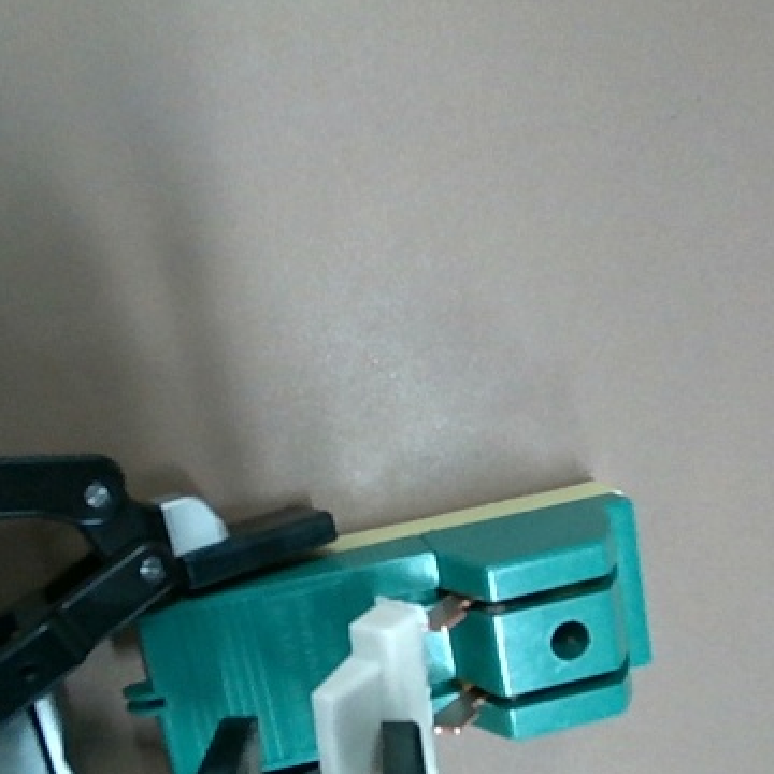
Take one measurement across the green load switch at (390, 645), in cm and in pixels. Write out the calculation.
True size ≈ 12.3 cm
Edge pixels: (130, 702), (641, 592)
Size in the image = √((641 - 130)² + (702 - 592)²) = 523 px
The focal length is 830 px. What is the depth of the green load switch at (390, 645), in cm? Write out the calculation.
Depth = focal length × true size / size in the image = 830 × 12.3 / 523 = 19.5 cm
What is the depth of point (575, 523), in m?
0.191
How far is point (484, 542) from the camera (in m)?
0.190
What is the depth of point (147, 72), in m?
0.193
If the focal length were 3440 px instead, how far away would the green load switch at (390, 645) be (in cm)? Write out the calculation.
Depth = focal length × true size / size in the image = 3440 × 12.3 / 523 = 80.9 cm
